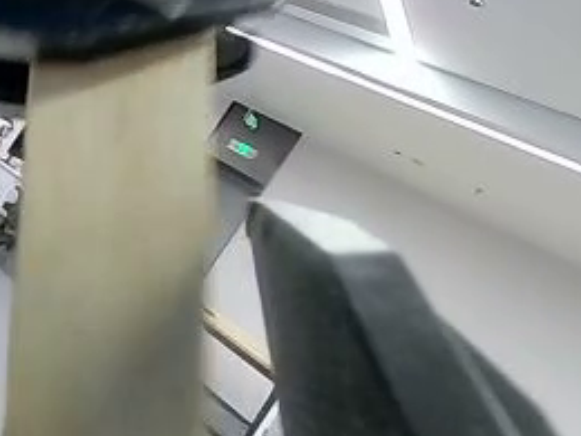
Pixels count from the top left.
**Question:** Which has the lower depth value, point 177,74 or point 421,307?
**Answer:** point 421,307

**Question:** how far point 48,392 from point 177,74
**Answer:** 5.0 cm

**Question:** Could you work out the distance between point 177,378 and point 289,374?
**Answer:** 1.6 cm

**Question:** Camera-to-point 41,291 range?
**Answer:** 9.1 cm

**Question:** How far does point 41,291 sit from point 421,307?
**Answer:** 5.0 cm

